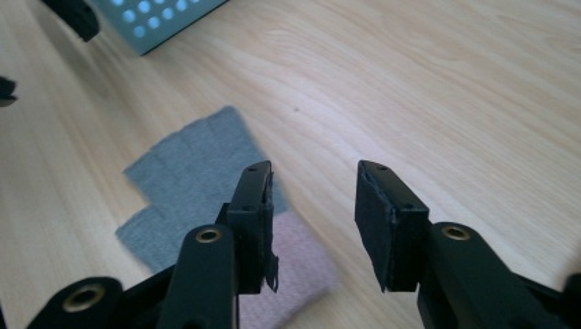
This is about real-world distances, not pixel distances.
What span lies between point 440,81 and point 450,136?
48 mm

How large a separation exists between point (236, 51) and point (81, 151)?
15.3 cm

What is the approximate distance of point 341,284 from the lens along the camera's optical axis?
0.169 meters

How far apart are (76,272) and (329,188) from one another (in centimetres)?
17.4

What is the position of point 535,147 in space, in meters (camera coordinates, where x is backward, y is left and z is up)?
(-0.190, -0.158, 0.011)

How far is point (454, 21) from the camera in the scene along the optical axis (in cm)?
24.9

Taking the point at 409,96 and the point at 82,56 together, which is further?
the point at 82,56

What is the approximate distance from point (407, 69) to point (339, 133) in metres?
0.079

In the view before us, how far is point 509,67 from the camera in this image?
22.0cm

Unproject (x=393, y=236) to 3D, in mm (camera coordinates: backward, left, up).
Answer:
(-71, -25, -17)

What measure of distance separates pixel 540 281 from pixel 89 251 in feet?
0.884

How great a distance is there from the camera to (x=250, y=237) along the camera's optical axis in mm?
73

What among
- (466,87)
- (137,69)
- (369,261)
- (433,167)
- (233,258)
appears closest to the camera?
(233,258)

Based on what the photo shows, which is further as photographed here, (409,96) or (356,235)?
(409,96)

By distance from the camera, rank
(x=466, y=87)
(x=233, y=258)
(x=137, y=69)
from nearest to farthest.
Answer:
(x=233, y=258) → (x=466, y=87) → (x=137, y=69)

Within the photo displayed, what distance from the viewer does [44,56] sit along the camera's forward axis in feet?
0.975

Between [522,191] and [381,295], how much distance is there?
0.107m

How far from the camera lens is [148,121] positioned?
242mm

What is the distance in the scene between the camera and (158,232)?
19.6cm

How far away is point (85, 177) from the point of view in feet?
0.739

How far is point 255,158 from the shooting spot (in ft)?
0.695

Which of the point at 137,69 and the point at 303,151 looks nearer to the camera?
the point at 303,151

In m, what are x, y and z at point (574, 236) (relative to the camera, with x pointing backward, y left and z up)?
(-0.165, -0.158, -0.040)
